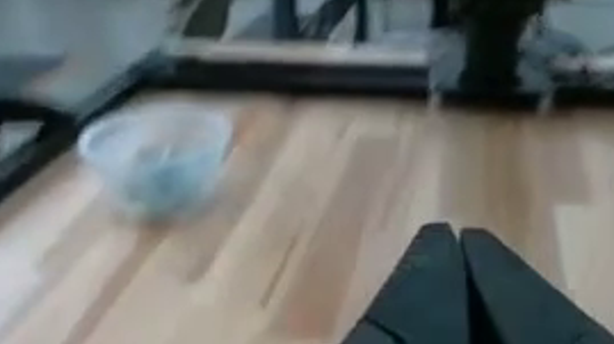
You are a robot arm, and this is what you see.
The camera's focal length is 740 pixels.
Looking at this photo, what's the depth of the point at 421,103 (centimetres)? Tell me briefly. I'd say 72.3 cm.
Say which is more distant from the camera: the point at 195,301 or the point at 409,85. Tell me briefly. The point at 409,85, by depth.
closest to cam between the point at 453,140 and the point at 551,219? Tell me briefly. The point at 551,219 is in front.
What's the distance to the point at 147,249 from the camera position (centimetres)? Tell me briefly. Maybe 50.7 cm.
What's the camera's distance to the point at 532,206 (centimetres)? Tell me briefly. I'd say 52.8 cm.
how far is it the point at 195,301 to the point at 409,85
In centimetres, please. Tell me briefly. roughly 37.2 cm
